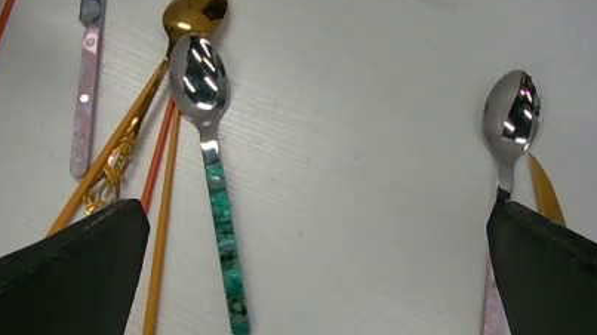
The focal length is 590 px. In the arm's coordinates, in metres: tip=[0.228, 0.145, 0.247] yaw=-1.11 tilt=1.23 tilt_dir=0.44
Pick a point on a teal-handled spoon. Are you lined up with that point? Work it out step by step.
Teal-handled spoon: at (215, 178)
Where the gripper would land if lowered straight down: (298, 302)
Gap right in the picture ≈ -0.057 m
Gap up in the picture ≈ 0.081 m
Picture right, in the arm's axes = (cos(yaw), sin(yaw)) = (cos(-1.11), sin(-1.11)) = (0.445, -0.896)
Picture up, in the arm's axes = (-sin(yaw), cos(yaw)) = (0.896, 0.445)
Move = gap right × picture right + gap up × picture up = -0.057 × (0.445, -0.896) + 0.081 × (0.896, 0.445) = (0.047, 0.087) m
Goal = tip + move = (0.228, 0.145) + (0.047, 0.087) = (0.275, 0.232) m
Length of the move = √(0.047² + 0.087²) = 0.099 m
Lined up (within 0.02 m)? 0.099 ≥ 0.02, so no
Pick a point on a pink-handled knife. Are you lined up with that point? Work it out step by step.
Pink-handled knife: at (89, 60)
Where the gripper would land if lowered straight down: (298, 302)
Gap right in the picture ≈ -0.156 m
Gap up in the picture ≈ 0.174 m
Picture right, in the arm's axes = (cos(yaw), sin(yaw)) = (cos(-1.11), sin(-1.11)) = (0.445, -0.896)
Picture up, in the arm's axes = (-sin(yaw), cos(yaw)) = (0.896, 0.445)
Move = gap right × picture right + gap up × picture up = -0.156 × (0.445, -0.896) + 0.174 × (0.896, 0.445) = (0.086, 0.217) m
Goal = tip + move = (0.228, 0.145) + (0.086, 0.217) = (0.314, 0.362) m
Length of the move = √(0.086² + 0.217²) = 0.233 m
Lined up (within 0.02 m)? 0.233 ≥ 0.02, so no
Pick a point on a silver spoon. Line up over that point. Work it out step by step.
Silver spoon: at (508, 111)
Where the gripper would land if lowered straight down: (298, 302)
Gap right in the picture ≈ 0.148 m
Gap up in the picture ≈ 0.127 m
Picture right, in the arm's axes = (cos(yaw), sin(yaw)) = (cos(-1.11), sin(-1.11)) = (0.445, -0.896)
Picture up, in the arm's axes = (-sin(yaw), cos(yaw)) = (0.896, 0.445)
Move = gap right × picture right + gap up × picture up = 0.148 × (0.445, -0.896) + 0.127 × (0.896, 0.445) = (0.180, -0.076) m
Goal = tip + move = (0.228, 0.145) + (0.180, -0.076) = (0.408, 0.069) m
Length of the move = √(0.180² + (-0.076)²) = 0.195 m
Already lined up (within 0.02 m)? 0.195 ≥ 0.02, so no
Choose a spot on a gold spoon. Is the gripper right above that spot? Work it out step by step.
Gold spoon: at (194, 12)
Where the gripper would land if lowered straight down: (298, 302)
Gap right in the picture ≈ -0.080 m
Gap up in the picture ≈ 0.210 m
Picture right, in the arm's axes = (cos(yaw), sin(yaw)) = (cos(-1.11), sin(-1.11)) = (0.445, -0.896)
Picture up, in the arm's axes = (-sin(yaw), cos(yaw)) = (0.896, 0.445)
Move = gap right × picture right + gap up × picture up = -0.080 × (0.445, -0.896) + 0.210 × (0.896, 0.445) = (0.153, 0.165) m
Goal = tip + move = (0.228, 0.145) + (0.153, 0.165) = (0.381, 0.310) m
Length of the move = √(0.153² + 0.165²) = 0.225 m
Lined up (within 0.02 m)? 0.225 ≥ 0.02, so no
